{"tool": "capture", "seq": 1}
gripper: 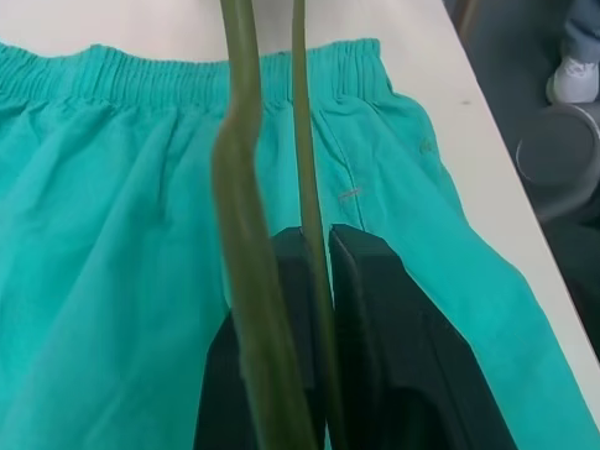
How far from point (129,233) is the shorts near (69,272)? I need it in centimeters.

2.5

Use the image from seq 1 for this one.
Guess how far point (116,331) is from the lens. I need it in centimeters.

16.1

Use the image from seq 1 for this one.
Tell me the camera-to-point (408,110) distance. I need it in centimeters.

20.8

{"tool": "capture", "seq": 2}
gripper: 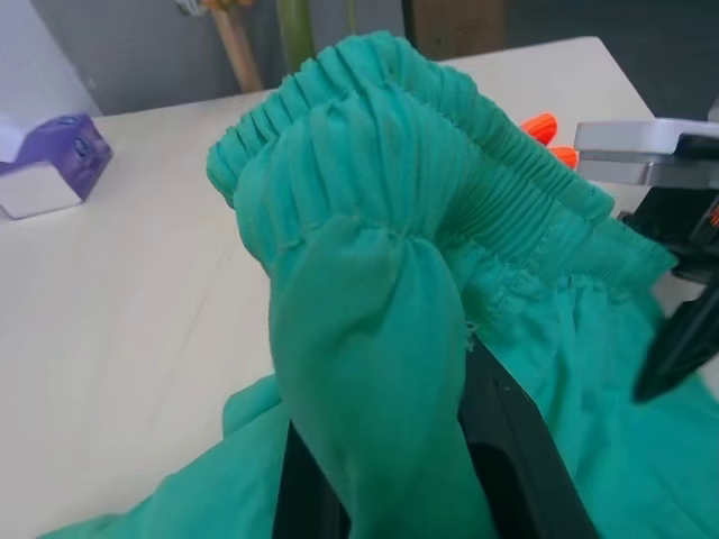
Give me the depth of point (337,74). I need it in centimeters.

7.5

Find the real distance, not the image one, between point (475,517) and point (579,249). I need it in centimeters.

9.9

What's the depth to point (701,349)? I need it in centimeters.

16.8

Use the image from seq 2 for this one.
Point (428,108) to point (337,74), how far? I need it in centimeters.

1.7

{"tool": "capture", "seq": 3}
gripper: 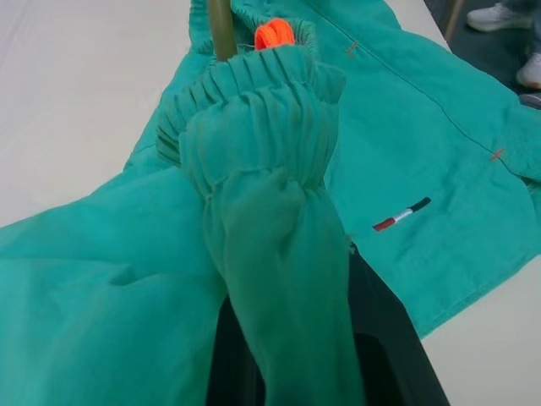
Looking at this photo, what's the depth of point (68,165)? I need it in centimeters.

22.7

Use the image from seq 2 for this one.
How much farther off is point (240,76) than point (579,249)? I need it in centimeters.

54.9

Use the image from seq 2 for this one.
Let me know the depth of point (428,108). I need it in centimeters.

8.0

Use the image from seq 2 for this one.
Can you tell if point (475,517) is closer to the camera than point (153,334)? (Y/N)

Y

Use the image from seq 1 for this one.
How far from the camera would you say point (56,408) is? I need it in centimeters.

14.5

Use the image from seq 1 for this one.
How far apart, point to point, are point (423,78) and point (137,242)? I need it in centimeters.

15.8

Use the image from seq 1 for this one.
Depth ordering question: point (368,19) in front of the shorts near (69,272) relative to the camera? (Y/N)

N

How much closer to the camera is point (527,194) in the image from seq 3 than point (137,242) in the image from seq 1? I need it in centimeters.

3.0

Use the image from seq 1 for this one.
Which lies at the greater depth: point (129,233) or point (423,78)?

point (423,78)

